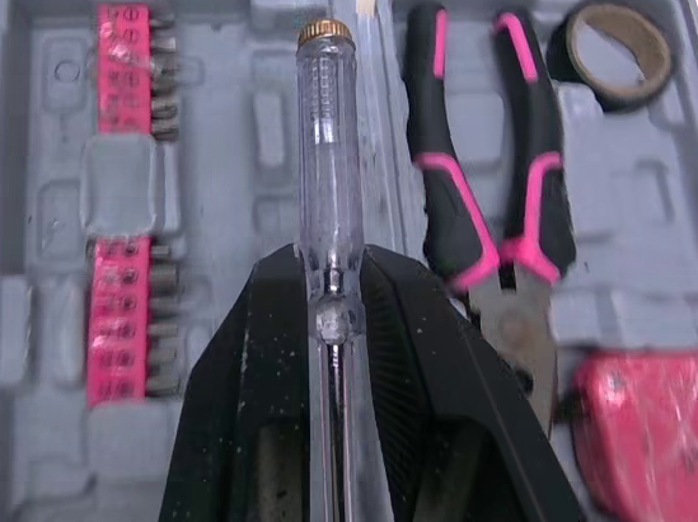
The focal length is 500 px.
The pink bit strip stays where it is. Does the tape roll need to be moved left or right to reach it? Left
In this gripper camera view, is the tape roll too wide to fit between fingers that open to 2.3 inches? Nope
